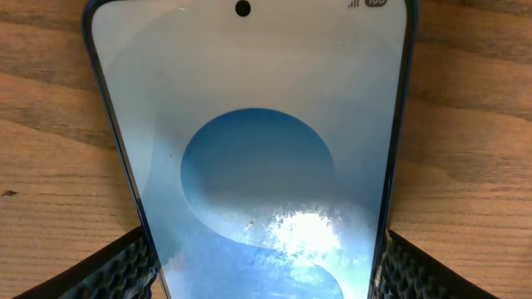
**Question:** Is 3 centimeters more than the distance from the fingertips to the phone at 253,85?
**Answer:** nope

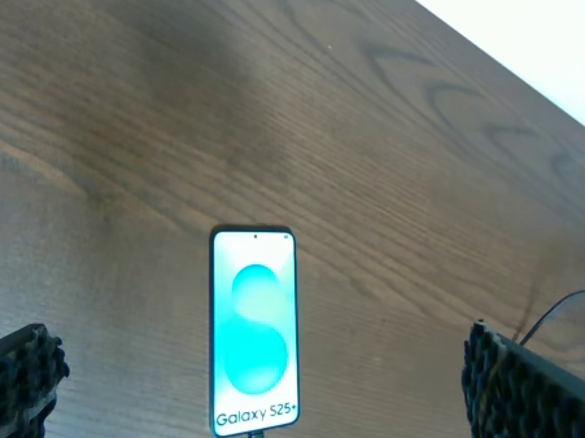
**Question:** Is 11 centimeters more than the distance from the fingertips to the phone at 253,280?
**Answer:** nope

